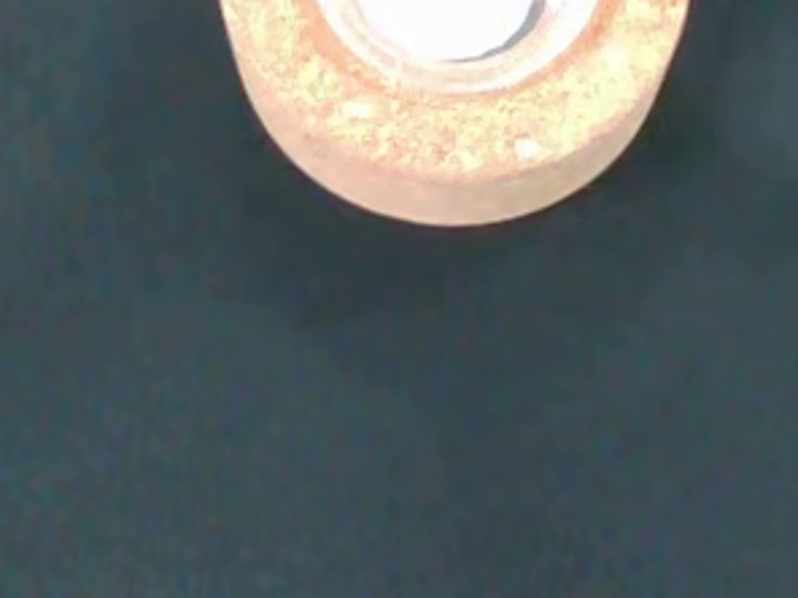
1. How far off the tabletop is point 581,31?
approx. 0.028 m
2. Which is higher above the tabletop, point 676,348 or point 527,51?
point 527,51
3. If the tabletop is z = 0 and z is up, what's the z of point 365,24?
approx. 0.031 m
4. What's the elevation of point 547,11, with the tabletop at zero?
approx. 0.032 m
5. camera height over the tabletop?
approx. 0.279 m
